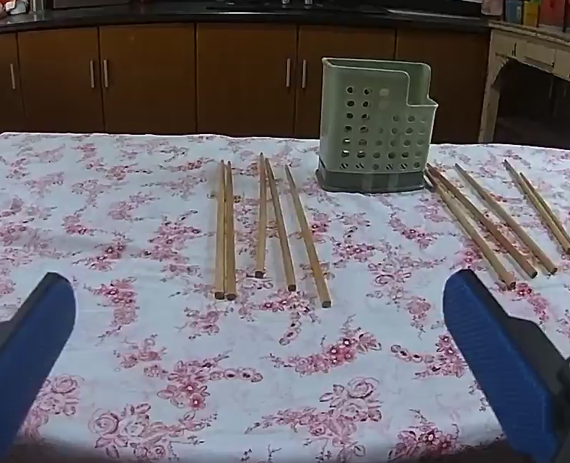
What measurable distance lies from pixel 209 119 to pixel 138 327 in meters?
1.454

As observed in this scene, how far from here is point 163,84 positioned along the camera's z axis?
1.567m

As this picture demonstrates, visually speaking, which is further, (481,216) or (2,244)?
(481,216)

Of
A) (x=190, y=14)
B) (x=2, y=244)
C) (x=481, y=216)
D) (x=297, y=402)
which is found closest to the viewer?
(x=297, y=402)

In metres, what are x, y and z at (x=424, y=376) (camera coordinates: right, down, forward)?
(0.091, 0.098, 0.273)

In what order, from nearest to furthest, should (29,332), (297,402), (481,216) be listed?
(29,332) → (297,402) → (481,216)

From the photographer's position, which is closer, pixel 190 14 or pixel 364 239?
pixel 364 239

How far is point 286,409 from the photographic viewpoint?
0.249 metres

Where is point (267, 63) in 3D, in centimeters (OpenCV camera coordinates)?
(-6.3, -61.9, 155.3)

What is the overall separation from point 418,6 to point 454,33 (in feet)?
1.840

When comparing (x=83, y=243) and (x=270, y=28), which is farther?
(x=270, y=28)

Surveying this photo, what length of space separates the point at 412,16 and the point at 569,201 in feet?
4.415

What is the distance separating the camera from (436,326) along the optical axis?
1.031 feet

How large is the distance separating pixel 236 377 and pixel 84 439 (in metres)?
0.101

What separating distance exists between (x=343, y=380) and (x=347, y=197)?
0.850 ft

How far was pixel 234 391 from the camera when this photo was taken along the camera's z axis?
259 millimetres

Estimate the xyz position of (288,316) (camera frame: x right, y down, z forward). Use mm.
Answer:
(3, 63, 321)

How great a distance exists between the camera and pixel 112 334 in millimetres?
287

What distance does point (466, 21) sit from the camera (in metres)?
1.580

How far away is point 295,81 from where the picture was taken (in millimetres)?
1592

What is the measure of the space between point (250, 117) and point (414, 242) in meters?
1.344

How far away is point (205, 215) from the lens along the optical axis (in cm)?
44.4

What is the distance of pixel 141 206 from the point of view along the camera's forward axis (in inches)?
17.68
